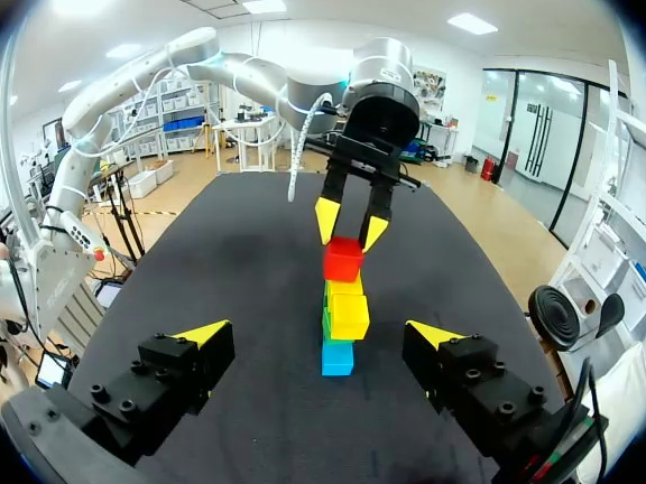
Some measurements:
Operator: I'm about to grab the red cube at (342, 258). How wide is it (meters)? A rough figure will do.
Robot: 0.03 m
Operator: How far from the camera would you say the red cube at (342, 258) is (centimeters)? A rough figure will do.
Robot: 21 cm
